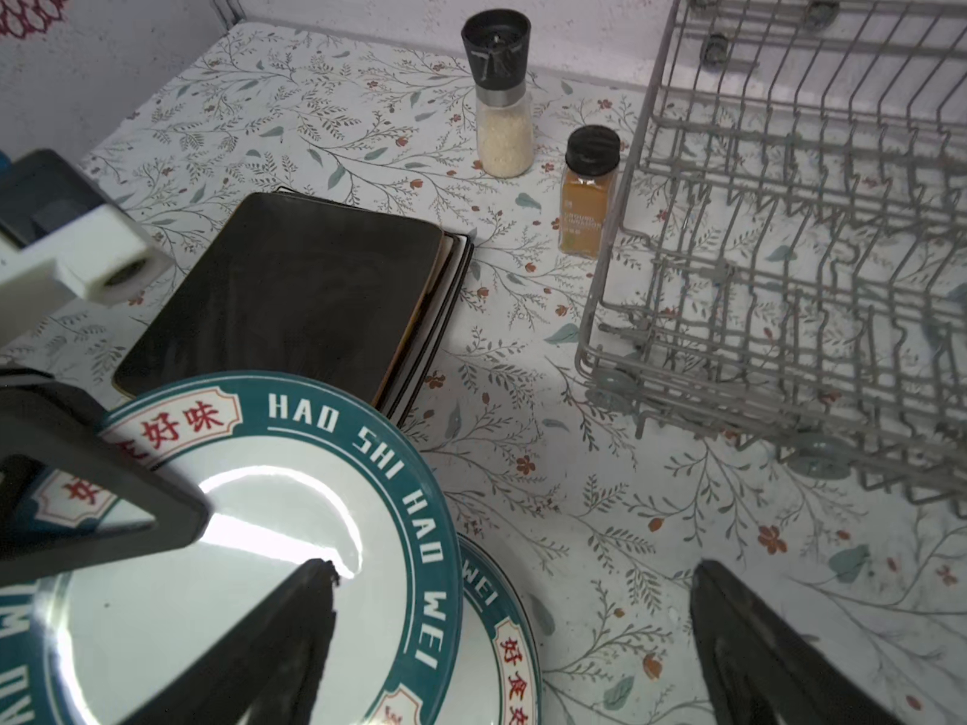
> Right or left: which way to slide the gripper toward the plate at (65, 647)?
left
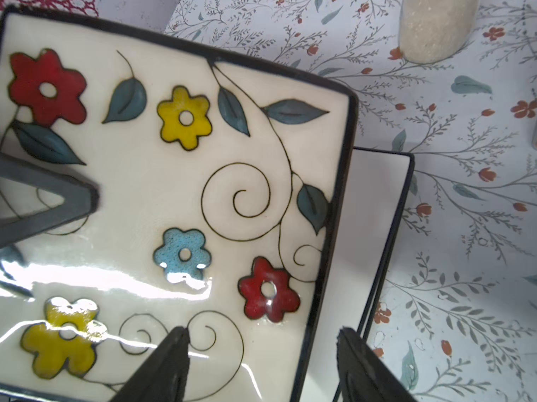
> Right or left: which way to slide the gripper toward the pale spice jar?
right
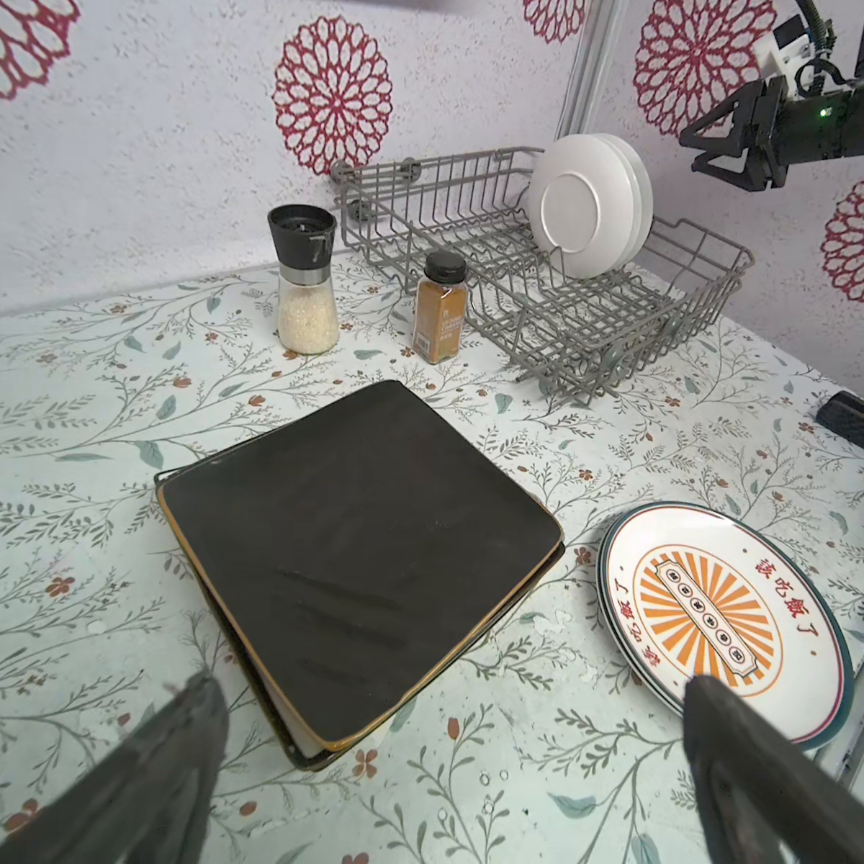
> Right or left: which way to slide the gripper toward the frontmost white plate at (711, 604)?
right
